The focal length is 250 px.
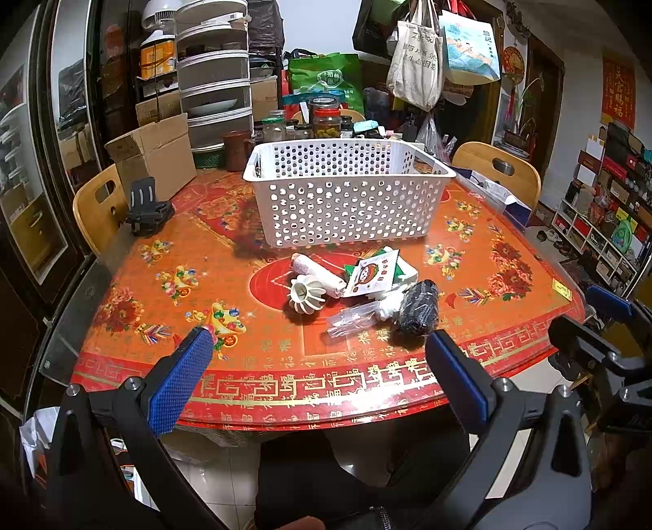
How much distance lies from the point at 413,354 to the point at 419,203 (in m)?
0.214

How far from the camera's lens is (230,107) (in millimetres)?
650

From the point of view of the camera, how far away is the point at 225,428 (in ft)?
0.615

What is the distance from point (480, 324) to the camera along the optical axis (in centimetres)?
26.6

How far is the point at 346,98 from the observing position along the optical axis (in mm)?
1109

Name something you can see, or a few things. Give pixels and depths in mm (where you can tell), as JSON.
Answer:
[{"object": "crinkled clear plastic bag", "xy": [351, 318]}, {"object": "brown cardboard box", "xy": [155, 157], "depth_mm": 455}, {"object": "pale rolled cloth", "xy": [316, 272], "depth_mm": 296}, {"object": "white plastic basket", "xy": [346, 196], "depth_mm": 317}, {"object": "black clamp-like gadget", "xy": [147, 210], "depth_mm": 410}, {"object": "desk", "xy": [509, 228], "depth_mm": 445}]

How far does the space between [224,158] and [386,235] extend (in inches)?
22.91

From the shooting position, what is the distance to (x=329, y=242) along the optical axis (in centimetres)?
37.4

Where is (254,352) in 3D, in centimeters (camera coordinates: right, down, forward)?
(-6.9, 10.2, 25.1)

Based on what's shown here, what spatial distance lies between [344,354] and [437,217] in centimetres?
35.5

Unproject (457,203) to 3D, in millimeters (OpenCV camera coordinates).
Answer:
(331, -128, 523)

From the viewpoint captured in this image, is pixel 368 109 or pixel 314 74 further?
pixel 368 109

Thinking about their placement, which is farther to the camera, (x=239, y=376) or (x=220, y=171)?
(x=220, y=171)

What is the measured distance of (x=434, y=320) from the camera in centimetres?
23.6

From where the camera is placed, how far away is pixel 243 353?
248mm

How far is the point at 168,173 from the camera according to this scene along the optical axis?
20.41 inches

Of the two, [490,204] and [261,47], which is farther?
[261,47]

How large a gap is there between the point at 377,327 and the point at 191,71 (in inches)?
31.65
